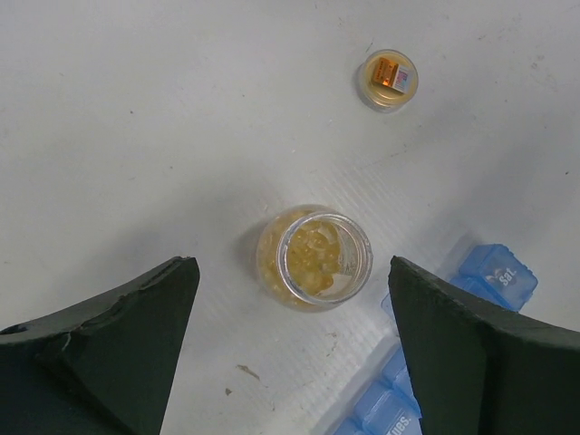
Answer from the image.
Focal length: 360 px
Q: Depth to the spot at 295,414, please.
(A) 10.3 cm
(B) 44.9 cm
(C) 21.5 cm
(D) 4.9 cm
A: C
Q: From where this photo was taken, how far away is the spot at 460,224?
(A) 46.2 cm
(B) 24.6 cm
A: B
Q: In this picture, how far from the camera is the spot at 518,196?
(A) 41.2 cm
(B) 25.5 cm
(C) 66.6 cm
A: B
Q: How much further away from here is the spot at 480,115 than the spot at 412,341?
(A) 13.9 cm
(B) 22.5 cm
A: A
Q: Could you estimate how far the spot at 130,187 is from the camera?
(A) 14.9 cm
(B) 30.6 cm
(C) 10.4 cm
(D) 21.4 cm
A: D
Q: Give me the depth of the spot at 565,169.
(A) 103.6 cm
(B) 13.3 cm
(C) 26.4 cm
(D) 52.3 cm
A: C
